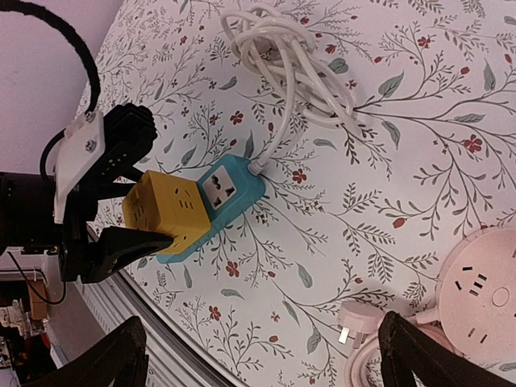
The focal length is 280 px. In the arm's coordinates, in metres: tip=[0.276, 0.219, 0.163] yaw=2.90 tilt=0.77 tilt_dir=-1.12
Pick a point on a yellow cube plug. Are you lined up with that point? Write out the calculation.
Yellow cube plug: at (164, 203)
Where the gripper would land if lowered vertically: (355, 270)
Error right in the image: about -0.136 m
Error up in the image: about 0.063 m
Image right, in the arm's axes = (cos(yaw), sin(yaw)) = (cos(2.90), sin(2.90)) = (-0.971, 0.239)
Image up, in the arm's axes = (-sin(yaw), cos(yaw)) = (-0.239, -0.971)
Move = error right * image right + error up * image up = -0.136 * (-0.971, 0.239) + 0.063 * (-0.239, -0.971) = (0.117, -0.094) m
Target = tip + move = (0.276, 0.219) + (0.117, -0.094) = (0.393, 0.125) m
Distance to move = sqrt(0.117^2 + (-0.094)^2) = 0.150 m
Lined up (within 0.02 m)? 0.150 >= 0.02, so no
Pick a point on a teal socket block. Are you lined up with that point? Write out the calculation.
Teal socket block: at (230, 189)
Where the gripper would land if lowered vertically: (355, 270)
Error right in the image: about -0.109 m
Error up in the image: about 0.079 m
Image right, in the arm's axes = (cos(yaw), sin(yaw)) = (cos(2.90), sin(2.90)) = (-0.971, 0.239)
Image up, in the arm's axes = (-sin(yaw), cos(yaw)) = (-0.239, -0.971)
Move = error right * image right + error up * image up = -0.109 * (-0.971, 0.239) + 0.079 * (-0.239, -0.971) = (0.087, -0.103) m
Target = tip + move = (0.276, 0.219) + (0.087, -0.103) = (0.363, 0.116) m
Distance to move = sqrt(0.087^2 + (-0.103)^2) = 0.135 m
Lined up (within 0.02 m)? 0.135 >= 0.02, so no
